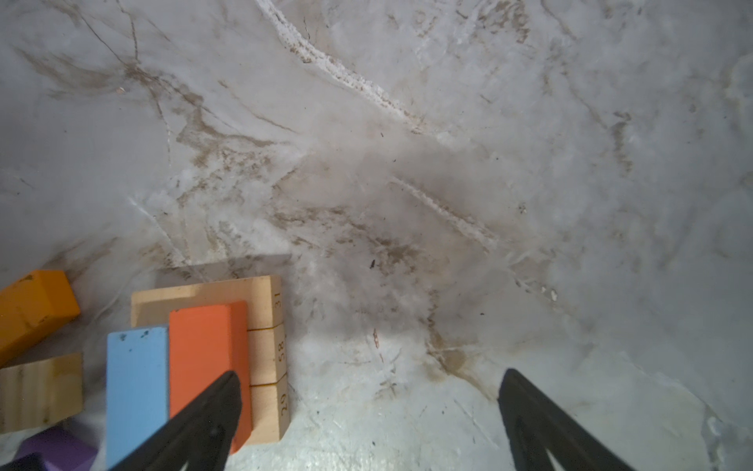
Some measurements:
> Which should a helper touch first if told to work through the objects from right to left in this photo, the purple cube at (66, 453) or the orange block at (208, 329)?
The orange block.
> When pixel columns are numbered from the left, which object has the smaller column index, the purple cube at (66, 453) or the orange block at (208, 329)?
The purple cube.
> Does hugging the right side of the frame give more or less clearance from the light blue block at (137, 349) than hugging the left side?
More.
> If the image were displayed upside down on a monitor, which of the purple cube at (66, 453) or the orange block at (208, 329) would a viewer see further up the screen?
The purple cube.
